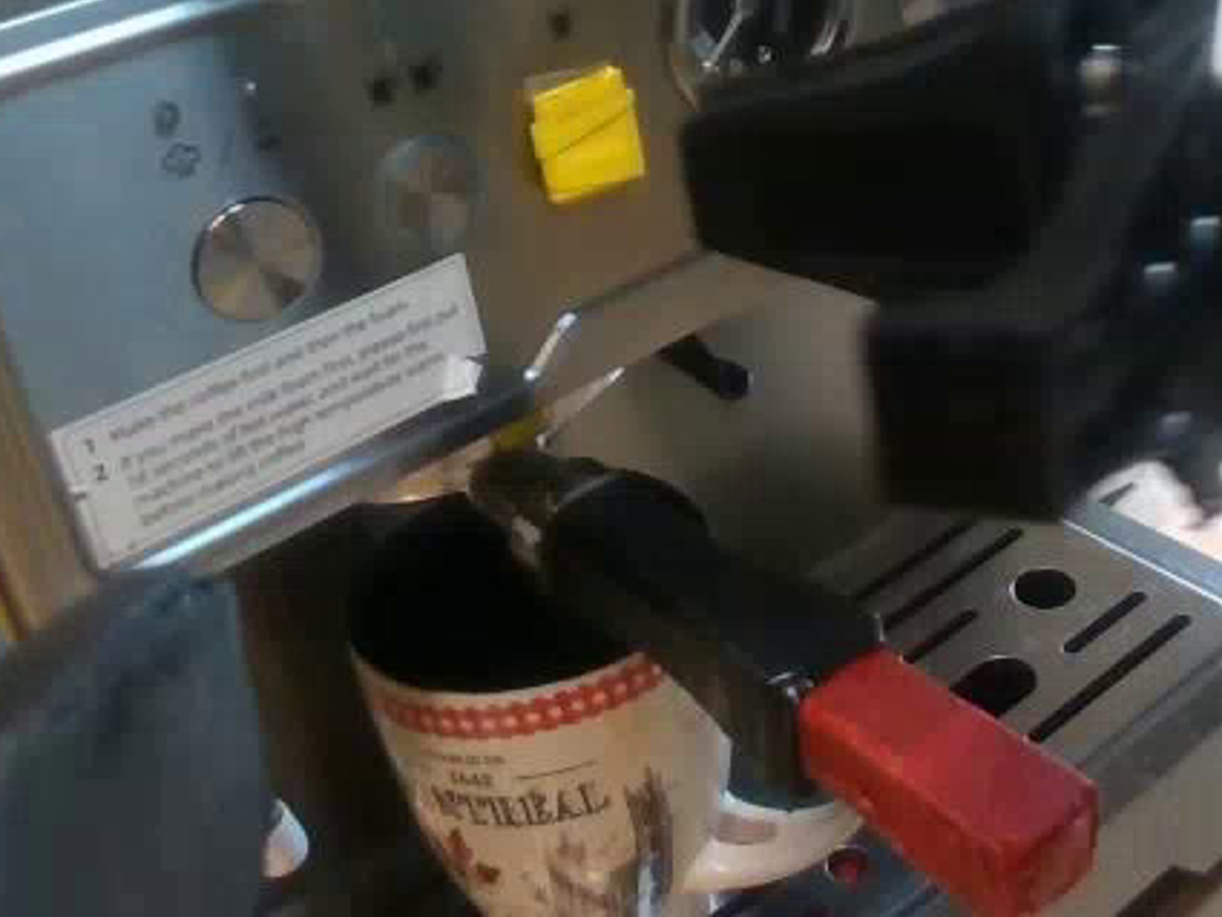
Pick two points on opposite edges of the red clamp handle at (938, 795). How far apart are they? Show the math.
Physical size ≈ 2.4 cm
Opposite edges: (897, 848), (996, 721)
Size in the image = sqrt((996 - 897)^2 + (848 - 721)^2) = 161 px
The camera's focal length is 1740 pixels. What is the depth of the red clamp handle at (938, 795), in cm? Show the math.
Distance = focal length * physical size / size in the image = 1740 * 2.4 / 161 = 25.9 cm
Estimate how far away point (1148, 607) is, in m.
0.494
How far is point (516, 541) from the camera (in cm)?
33.4
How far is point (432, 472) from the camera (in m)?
0.308
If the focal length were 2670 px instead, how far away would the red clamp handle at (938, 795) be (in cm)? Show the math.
Distance = focal length * physical size / size in the image = 2670 * 2.4 / 161 = 39.8 cm
